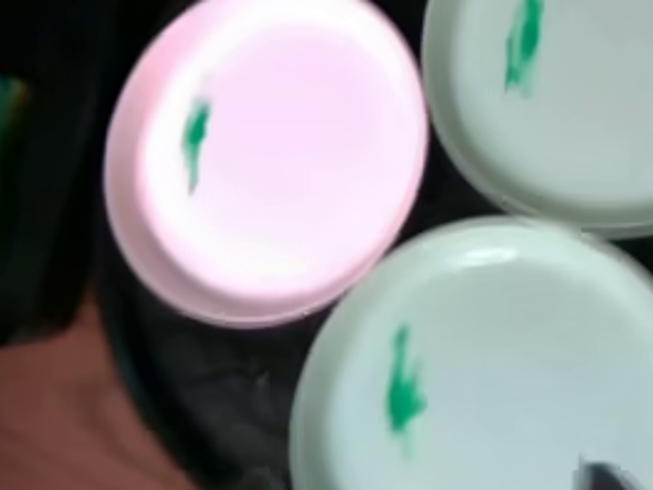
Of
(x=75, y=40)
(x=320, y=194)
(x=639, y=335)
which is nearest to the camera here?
(x=639, y=335)

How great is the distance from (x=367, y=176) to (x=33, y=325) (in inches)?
7.85

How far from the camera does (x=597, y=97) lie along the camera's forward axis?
14.27 inches

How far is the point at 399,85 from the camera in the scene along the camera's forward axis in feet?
1.322

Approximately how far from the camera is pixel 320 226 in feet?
1.366

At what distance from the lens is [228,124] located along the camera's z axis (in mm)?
450

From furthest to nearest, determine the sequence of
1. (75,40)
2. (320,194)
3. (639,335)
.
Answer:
(75,40) → (320,194) → (639,335)

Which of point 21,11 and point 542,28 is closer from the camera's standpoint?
point 542,28

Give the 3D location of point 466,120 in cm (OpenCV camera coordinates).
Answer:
(6.9, -6.1, 38.8)

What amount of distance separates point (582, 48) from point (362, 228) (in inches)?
5.41

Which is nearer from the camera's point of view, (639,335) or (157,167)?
(639,335)

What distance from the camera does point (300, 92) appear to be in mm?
434

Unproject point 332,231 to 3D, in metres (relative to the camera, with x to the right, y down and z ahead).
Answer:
(0.004, -0.007, 0.412)

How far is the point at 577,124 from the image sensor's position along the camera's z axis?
36.7cm

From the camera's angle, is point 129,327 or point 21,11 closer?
point 129,327

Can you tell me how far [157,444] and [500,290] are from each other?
8.10 inches

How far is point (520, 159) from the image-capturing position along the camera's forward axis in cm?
37.8

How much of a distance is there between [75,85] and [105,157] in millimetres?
69

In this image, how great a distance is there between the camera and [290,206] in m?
0.426

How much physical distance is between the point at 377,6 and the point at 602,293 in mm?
194

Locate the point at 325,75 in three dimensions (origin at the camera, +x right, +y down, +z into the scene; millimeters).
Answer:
(1, -90, 429)

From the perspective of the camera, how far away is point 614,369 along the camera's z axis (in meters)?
0.339

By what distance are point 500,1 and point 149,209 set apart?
0.720 feet
